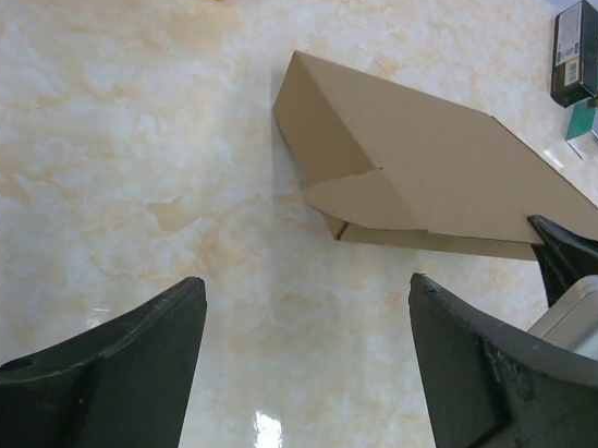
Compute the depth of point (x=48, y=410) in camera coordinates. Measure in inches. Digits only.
2.4
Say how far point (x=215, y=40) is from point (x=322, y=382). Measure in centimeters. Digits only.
33.0
